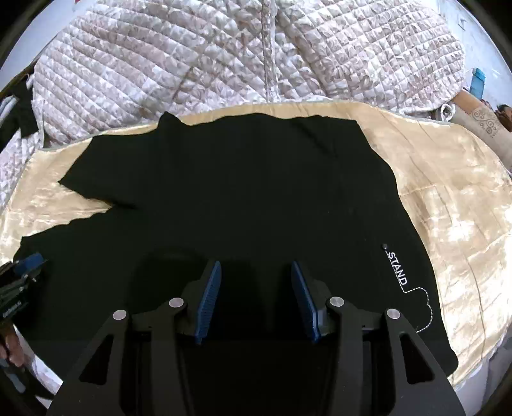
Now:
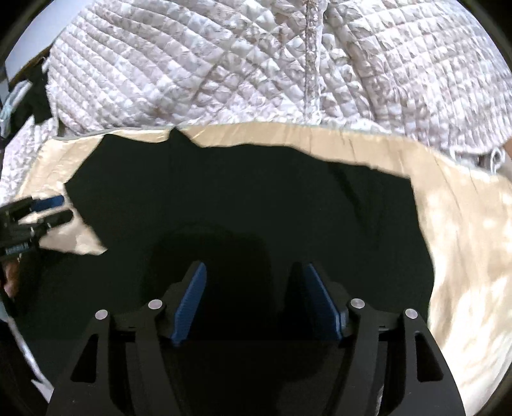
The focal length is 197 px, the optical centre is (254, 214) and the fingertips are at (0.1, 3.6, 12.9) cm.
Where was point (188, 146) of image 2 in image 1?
[176, 125]
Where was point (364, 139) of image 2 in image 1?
[316, 106]
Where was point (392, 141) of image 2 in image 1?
[340, 104]
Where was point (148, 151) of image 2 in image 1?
[138, 142]
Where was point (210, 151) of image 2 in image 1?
[196, 128]
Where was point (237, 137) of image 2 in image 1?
[216, 115]
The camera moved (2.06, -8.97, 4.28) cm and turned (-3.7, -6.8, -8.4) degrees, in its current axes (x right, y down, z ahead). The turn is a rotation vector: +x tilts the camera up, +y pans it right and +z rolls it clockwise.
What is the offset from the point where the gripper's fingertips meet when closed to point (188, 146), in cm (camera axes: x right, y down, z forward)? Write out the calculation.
Match in image 1: (176, 125)
Lens distortion: too large to triangulate
Depth ≈ 23.4 cm
Right of the camera ≈ -8.5 cm
Down from the camera ≈ -8.8 cm
Offset = (right, down, depth) - fingertips = (-8.5, -8.8, 23.4) - (0.1, 3.6, 12.9) = (-8.6, -12.4, 10.5) cm
Would closing now pinch that exact spot? no
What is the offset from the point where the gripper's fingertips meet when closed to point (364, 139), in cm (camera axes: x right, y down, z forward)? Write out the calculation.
Match in image 1: (316, 106)
Lens distortion: too large to triangulate
Depth ≈ 24.1 cm
Right of the camera ≈ 16.1 cm
Down from the camera ≈ -10.9 cm
Offset = (right, down, depth) - fingertips = (16.1, -10.9, 24.1) - (0.1, 3.6, 12.9) = (16.0, -14.5, 11.2) cm
Would closing now pinch that exact spot? no
